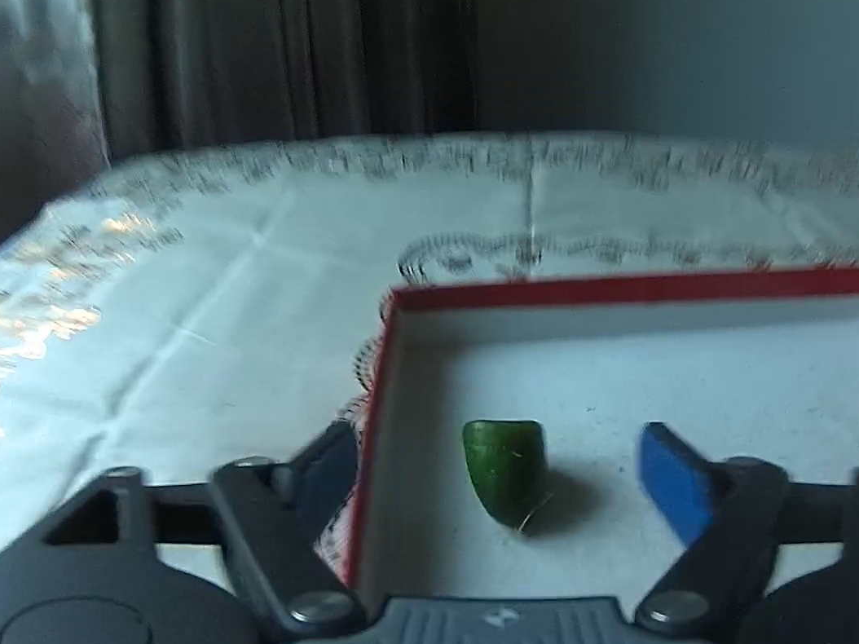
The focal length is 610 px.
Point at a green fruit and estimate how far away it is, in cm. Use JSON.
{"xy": [503, 469], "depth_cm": 19.7}
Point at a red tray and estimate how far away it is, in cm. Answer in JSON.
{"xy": [646, 286], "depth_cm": 30.3}
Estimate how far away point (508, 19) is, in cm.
118.7
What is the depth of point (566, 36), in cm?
115.3
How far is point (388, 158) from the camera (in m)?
0.556
